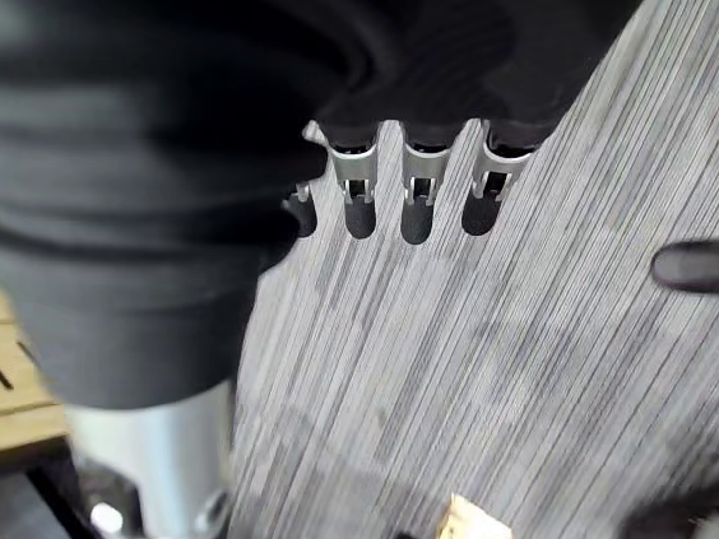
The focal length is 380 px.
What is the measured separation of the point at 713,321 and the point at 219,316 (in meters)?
0.63

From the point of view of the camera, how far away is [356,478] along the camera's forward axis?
69.7 centimetres

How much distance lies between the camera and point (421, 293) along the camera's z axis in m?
0.66

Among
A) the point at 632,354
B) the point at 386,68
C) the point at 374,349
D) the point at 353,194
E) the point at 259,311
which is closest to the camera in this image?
the point at 386,68

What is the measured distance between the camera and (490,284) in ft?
2.00

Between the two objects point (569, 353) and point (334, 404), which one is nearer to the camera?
point (569, 353)

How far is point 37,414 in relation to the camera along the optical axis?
3.011 feet

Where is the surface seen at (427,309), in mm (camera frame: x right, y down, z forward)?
(116, 68, 654)

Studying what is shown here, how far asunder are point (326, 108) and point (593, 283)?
1.935 ft

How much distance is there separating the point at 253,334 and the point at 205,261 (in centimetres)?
84.2

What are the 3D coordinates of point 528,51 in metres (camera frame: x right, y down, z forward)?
(0.029, -0.037, 0.069)

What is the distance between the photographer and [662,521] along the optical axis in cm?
47.5

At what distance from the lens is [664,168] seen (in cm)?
52.5

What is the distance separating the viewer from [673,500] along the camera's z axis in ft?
1.58

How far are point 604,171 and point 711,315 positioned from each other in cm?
22.9

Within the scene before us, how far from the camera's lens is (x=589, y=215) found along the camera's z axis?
0.56 metres

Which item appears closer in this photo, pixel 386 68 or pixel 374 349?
pixel 386 68

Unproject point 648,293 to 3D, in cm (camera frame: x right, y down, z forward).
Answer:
(38.3, 3.3, 51.9)

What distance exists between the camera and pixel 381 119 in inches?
3.26

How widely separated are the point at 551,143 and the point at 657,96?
133 millimetres

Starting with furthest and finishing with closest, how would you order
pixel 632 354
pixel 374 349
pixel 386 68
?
1. pixel 374 349
2. pixel 632 354
3. pixel 386 68

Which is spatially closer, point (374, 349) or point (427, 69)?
point (427, 69)

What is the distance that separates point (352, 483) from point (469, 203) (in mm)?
695
